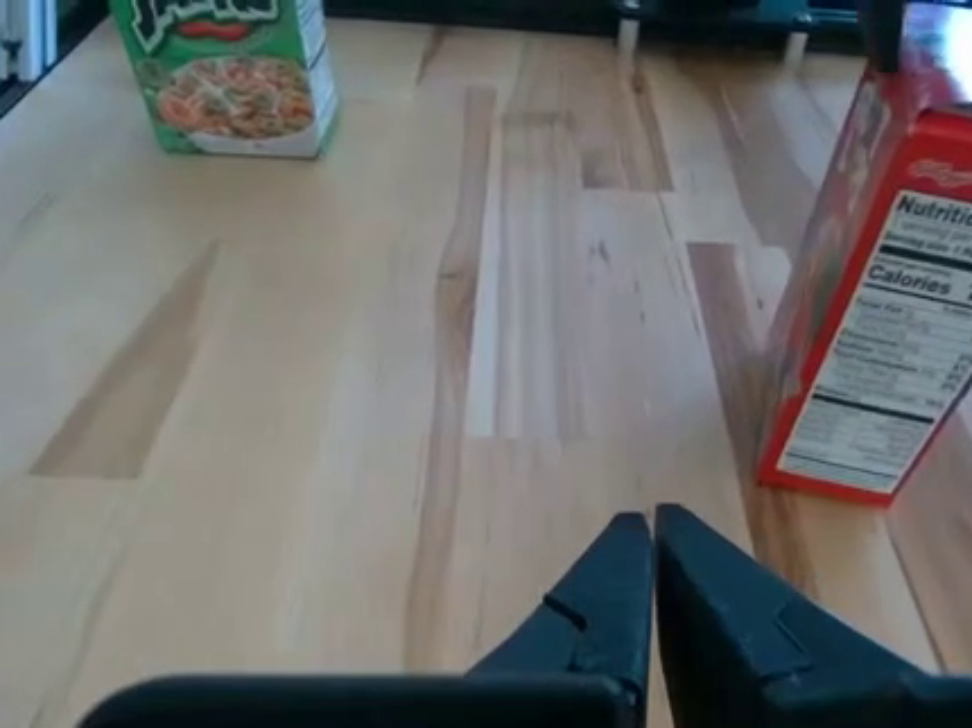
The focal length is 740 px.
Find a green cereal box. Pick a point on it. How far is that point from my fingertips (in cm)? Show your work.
Where the fingertips would meet: pixel (658, 531), depth ≈ 10.9 cm
Green cereal box: pixel (227, 55), depth ≈ 30.2 cm
Forward = object depth - fingertip depth = 30.2 - 10.9 = 19.3 cm
Right of the fingertips ≈ -16.0 cm
Down from the fingertips ≈ -16.4 cm
Straight-line distance = √(forward² + right² + down²) = √(19.3² + (-16.0)² + (-16.4)²) = 30.0 cm
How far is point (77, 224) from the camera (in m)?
0.29
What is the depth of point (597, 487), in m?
0.23
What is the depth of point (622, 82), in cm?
42.4
